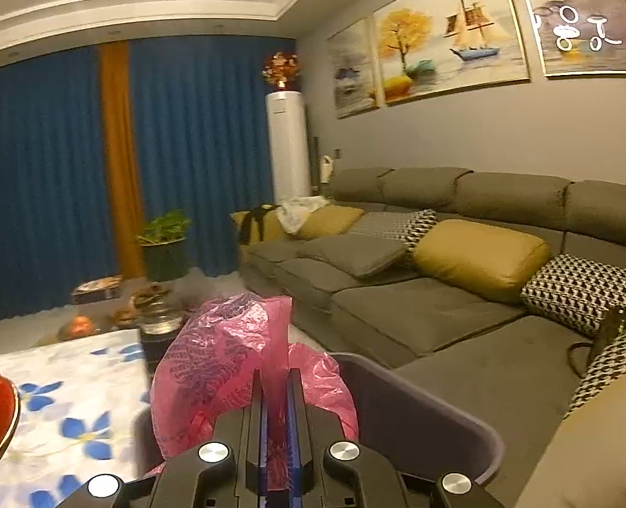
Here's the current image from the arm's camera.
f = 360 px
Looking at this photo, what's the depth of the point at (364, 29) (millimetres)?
2479 millimetres
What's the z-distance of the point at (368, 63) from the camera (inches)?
100.2 inches
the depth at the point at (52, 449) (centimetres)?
26.6 centimetres
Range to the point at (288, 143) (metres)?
3.239 metres
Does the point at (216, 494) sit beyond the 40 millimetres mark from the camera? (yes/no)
yes
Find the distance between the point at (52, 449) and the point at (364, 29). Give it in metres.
3.084 metres
